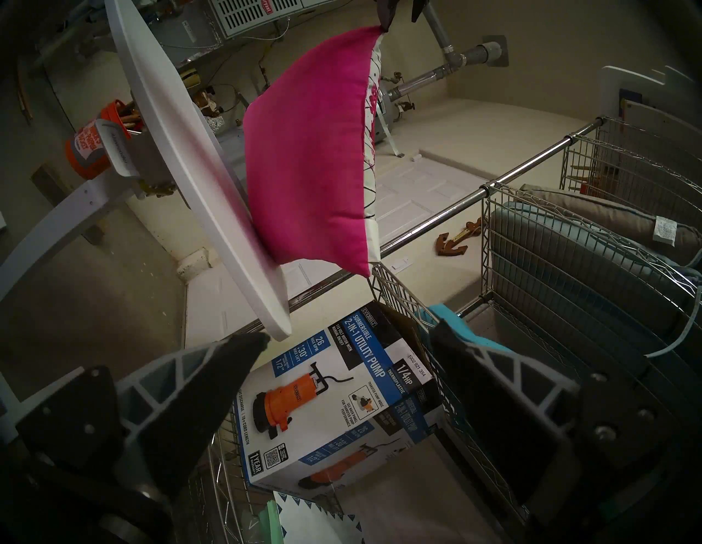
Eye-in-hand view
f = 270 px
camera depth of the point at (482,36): 2.0 meters
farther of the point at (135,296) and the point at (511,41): the point at (511,41)
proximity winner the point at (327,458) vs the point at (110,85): the point at (327,458)
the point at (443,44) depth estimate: 1.8 meters
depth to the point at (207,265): 1.8 meters
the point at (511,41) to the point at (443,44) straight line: 0.6 meters
